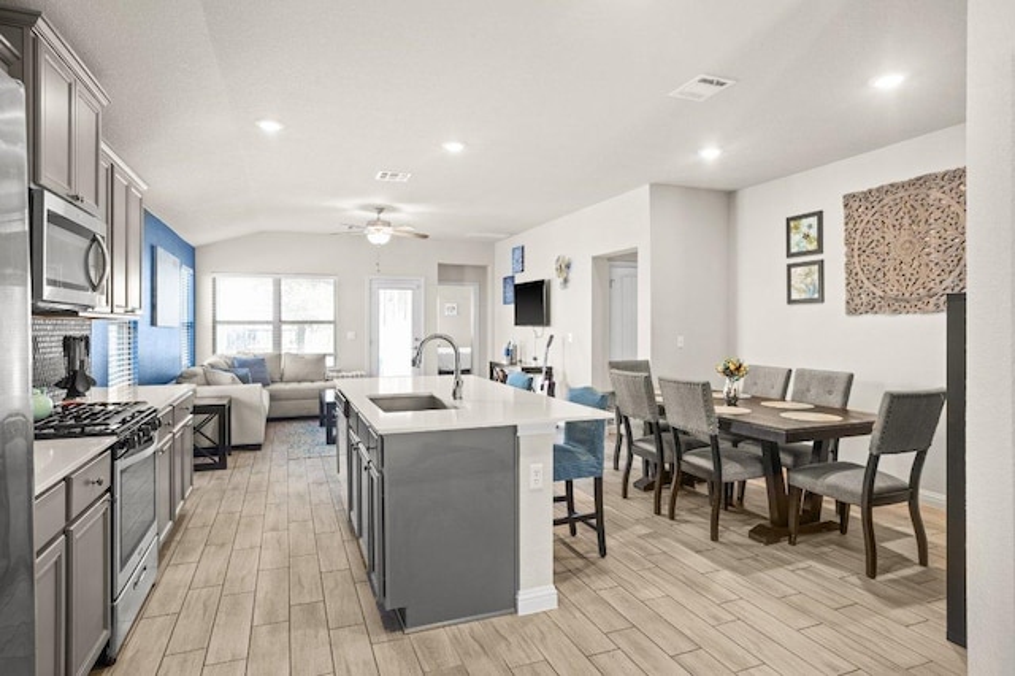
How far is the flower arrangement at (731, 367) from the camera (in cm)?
428.1
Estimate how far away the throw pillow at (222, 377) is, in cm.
655.5
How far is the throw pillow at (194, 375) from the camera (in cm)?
634.4
